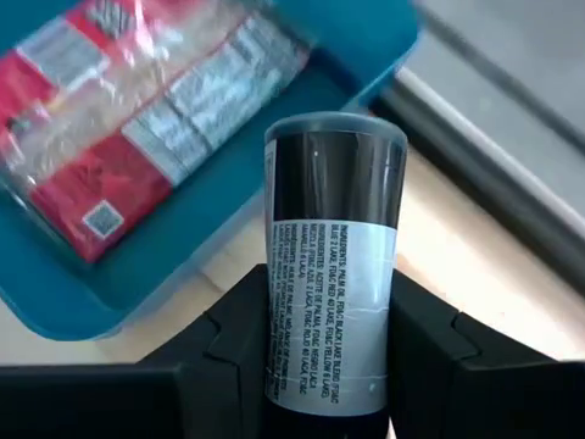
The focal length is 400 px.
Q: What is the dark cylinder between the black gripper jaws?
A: It is a small container with an ingredients label on its side.
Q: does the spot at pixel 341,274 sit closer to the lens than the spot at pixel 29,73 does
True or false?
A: True
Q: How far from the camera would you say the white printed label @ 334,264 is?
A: 7.7 centimeters
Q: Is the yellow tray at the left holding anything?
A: The tray is blue; it holds packets.
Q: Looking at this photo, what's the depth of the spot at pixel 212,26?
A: 19.5 centimeters
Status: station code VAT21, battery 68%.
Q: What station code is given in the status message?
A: VAT21
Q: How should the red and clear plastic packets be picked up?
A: Gently, by an edge, without tearing them.
